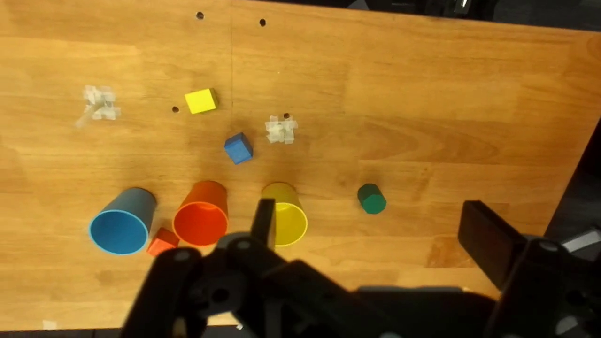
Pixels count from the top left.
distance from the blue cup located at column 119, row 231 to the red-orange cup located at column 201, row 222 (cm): 11.9
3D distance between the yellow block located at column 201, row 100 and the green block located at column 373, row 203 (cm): 30.0
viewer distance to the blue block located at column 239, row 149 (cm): 49.9
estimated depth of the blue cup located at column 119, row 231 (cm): 51.6
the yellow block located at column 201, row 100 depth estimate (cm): 46.5
